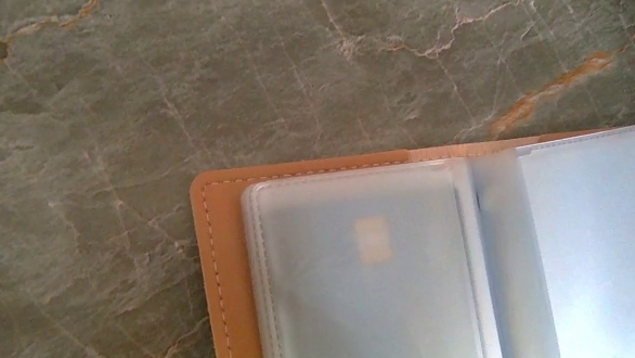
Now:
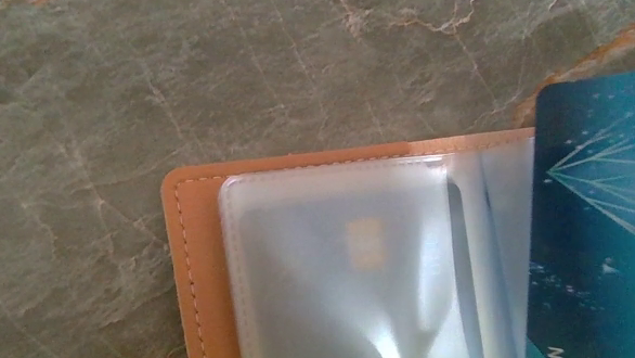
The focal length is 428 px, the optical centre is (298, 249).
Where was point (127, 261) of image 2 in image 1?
[141, 256]
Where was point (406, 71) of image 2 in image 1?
[394, 91]
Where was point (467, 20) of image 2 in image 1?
[448, 46]
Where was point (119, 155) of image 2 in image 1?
[137, 161]
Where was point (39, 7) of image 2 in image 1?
[68, 29]
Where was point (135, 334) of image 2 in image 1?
[148, 322]
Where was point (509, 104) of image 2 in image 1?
[486, 122]
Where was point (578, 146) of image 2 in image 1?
moved
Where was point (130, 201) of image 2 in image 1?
[146, 202]
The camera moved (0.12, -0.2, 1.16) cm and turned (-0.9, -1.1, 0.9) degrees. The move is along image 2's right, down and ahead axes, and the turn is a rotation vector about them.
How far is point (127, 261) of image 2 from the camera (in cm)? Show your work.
Match in image 1: (141, 256)
Lens distortion: small
Without the rotation = (141, 256) rotated by (0.9, 1.1, -0.9) degrees = (150, 252)
Parallax in x = 150 - 127 = 23 px
Pixels from centre = 150 - 298 = -148 px
Depth = (focal length * move right - pixels from centre * move ahead) / parallax = (428 * 0.12 - (-148) * 1.16) / 23 = (51.36 - (-171.68)) / 23 = 223.04 / 23 = 9.7 cm
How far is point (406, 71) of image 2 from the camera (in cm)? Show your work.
Match in image 1: (394, 91)
Lens distortion: small
Without the rotation = (394, 91) rotated by (0.9, 1.1, -0.9) degrees = (401, 81)
Parallax in y = 81 - 71 = 10 px
Pixels from centre = 81 - 249 = -168 px
Depth = (focal length * move down - pixels from centre * move ahead) / parallax = (428 * (-0.2) - (-168) * 1.16) / 10 = (-85.6 - (-194.88)) / 10 = 109.28 / 10 = 10.9 cm
